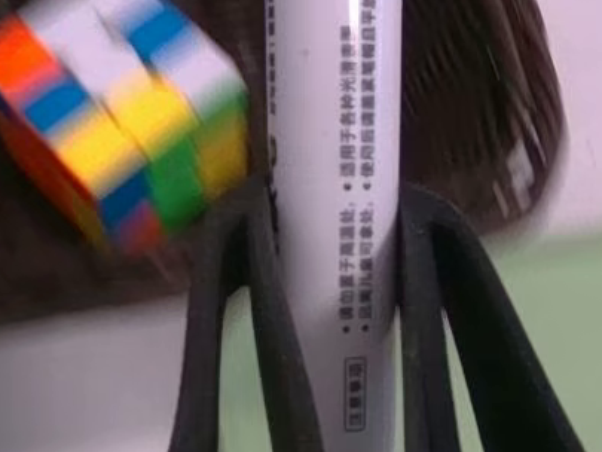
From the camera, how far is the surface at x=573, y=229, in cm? 35.1 cm
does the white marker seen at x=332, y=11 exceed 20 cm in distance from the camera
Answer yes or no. no
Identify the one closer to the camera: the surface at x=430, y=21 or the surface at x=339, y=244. the surface at x=339, y=244
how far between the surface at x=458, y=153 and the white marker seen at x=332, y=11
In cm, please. 16.2 cm
